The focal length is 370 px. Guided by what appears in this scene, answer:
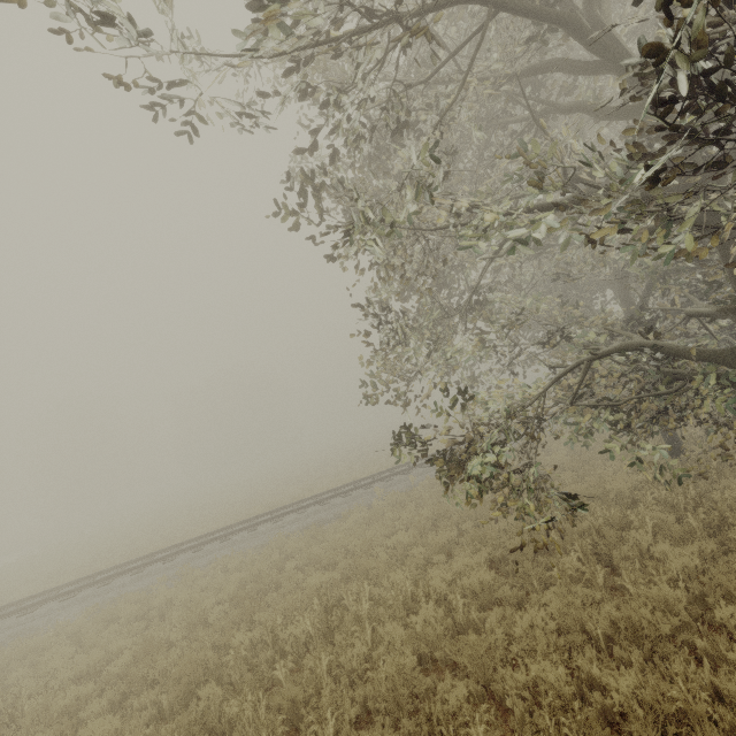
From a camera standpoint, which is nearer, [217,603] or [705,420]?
[705,420]

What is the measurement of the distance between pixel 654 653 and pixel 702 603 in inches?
54.7

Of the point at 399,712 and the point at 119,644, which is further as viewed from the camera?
the point at 119,644

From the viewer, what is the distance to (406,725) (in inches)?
186

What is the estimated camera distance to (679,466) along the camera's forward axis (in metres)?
9.59

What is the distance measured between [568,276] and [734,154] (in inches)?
158

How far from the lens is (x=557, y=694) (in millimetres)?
4461

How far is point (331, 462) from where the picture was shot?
3438 centimetres

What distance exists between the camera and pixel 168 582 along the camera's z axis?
12953mm

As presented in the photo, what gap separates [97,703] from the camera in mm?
7113

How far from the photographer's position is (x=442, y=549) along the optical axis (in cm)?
940

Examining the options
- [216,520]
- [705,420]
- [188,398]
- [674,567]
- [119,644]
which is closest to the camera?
[674,567]

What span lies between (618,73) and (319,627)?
35.9 ft

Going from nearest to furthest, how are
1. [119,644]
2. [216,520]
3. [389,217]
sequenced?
[389,217], [119,644], [216,520]

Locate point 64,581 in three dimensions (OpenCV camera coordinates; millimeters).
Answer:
(-14758, 10389, 17922)

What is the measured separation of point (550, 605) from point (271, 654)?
519 centimetres

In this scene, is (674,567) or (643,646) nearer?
(643,646)

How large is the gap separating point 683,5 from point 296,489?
2494cm

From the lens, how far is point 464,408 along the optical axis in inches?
270

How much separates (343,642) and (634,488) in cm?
840

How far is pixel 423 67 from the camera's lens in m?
8.62
